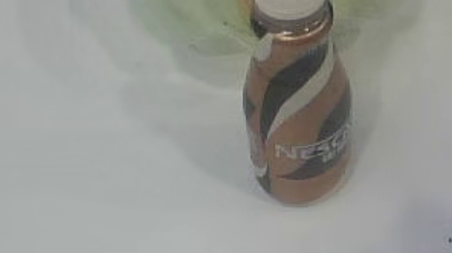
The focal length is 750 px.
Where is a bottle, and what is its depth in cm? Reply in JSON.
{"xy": [295, 87], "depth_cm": 34.9}
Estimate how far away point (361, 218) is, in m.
0.428
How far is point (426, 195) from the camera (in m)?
0.434
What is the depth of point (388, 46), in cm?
49.6
